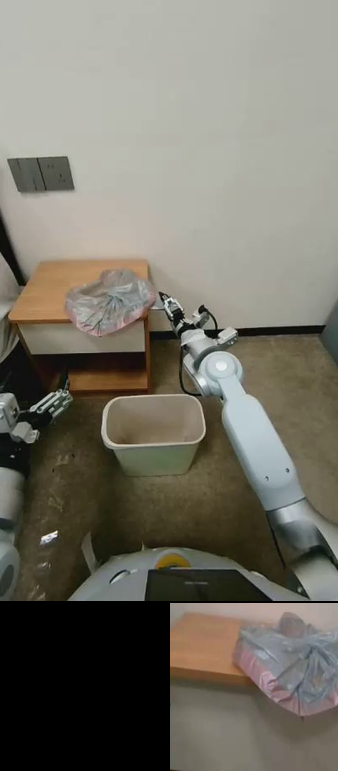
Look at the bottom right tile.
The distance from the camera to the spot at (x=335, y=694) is 38cm.
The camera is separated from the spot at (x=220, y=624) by 63cm.
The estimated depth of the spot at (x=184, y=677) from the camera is 40cm.
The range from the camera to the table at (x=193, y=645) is 48cm.
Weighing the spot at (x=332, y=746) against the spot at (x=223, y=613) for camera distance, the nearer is the spot at (x=332, y=746).
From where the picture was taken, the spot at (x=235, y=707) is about 42cm away.
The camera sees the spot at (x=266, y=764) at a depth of 46cm.
